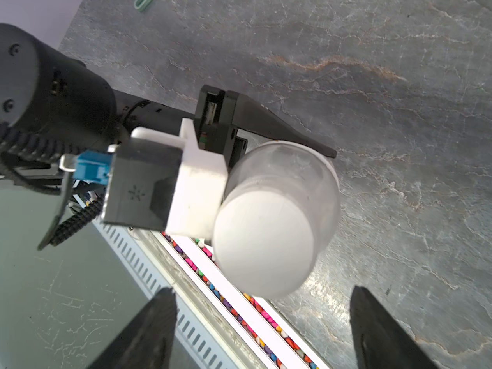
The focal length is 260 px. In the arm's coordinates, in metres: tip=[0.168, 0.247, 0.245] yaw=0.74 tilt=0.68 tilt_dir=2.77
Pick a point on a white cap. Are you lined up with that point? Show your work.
White cap: pixel (262, 240)
Going straight down, the gripper lands at: (262, 305)
Gap right in the picture ≈ 0.001 m
Gap up in the picture ≈ 0.022 m
Picture right, in the arm's axes = (cos(yaw), sin(yaw)) = (cos(0.74), sin(0.74)) = (0.738, 0.674)
Picture up, in the arm's axes = (-sin(yaw), cos(yaw)) = (-0.674, 0.738)
Move = gap right · picture right + gap up · picture up = 0.001 · (0.738, 0.674) + 0.022 · (-0.674, 0.738) = (-0.014, 0.017) m
New position = tip + move = (0.168, 0.247) + (-0.014, 0.017) = (0.154, 0.264) m
Distance to move = √((-0.014)² + 0.017²) = 0.022 m
Lined up (within 0.02 m)? 0.022 ≥ 0.02, so no
